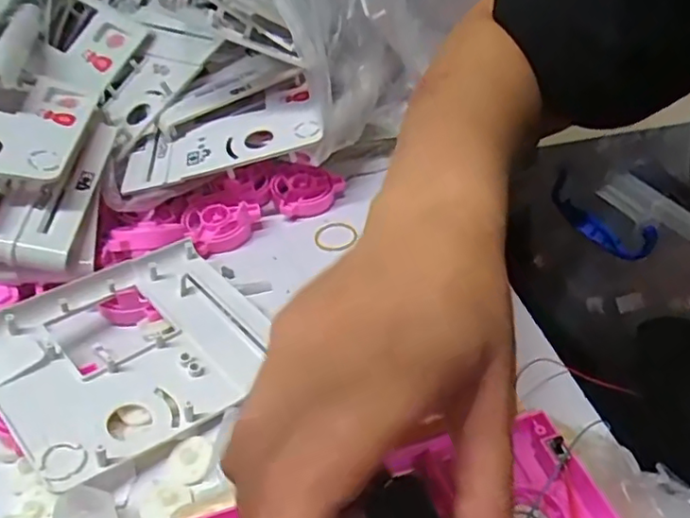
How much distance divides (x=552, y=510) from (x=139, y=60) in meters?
0.432

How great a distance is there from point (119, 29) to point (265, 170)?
168 mm

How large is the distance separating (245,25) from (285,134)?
0.104 meters

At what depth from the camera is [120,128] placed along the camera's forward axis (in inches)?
17.02

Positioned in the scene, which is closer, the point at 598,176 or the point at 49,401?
the point at 49,401

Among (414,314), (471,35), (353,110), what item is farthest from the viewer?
(353,110)

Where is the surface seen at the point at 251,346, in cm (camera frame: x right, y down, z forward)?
(-5.3, 5.0, 34.5)

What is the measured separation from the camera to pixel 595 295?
0.791m

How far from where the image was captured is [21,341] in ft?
1.055

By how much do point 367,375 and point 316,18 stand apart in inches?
12.32

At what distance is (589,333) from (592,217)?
0.172m

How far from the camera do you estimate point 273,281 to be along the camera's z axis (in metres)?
0.398

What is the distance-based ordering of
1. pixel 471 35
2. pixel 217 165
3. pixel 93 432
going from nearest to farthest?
pixel 93 432
pixel 471 35
pixel 217 165

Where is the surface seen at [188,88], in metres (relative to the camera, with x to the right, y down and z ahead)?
(-0.119, -0.130, 0.458)

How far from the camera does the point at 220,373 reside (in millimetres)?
327

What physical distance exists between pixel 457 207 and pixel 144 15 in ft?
1.288

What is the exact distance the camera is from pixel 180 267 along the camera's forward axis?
383 millimetres

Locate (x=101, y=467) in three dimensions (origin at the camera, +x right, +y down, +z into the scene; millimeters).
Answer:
(-112, 95, 275)

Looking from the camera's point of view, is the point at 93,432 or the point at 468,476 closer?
the point at 468,476

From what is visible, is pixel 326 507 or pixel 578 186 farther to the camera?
pixel 578 186

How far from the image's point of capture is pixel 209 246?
415 millimetres

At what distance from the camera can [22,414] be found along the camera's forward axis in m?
0.287

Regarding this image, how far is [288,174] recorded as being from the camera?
0.463 m
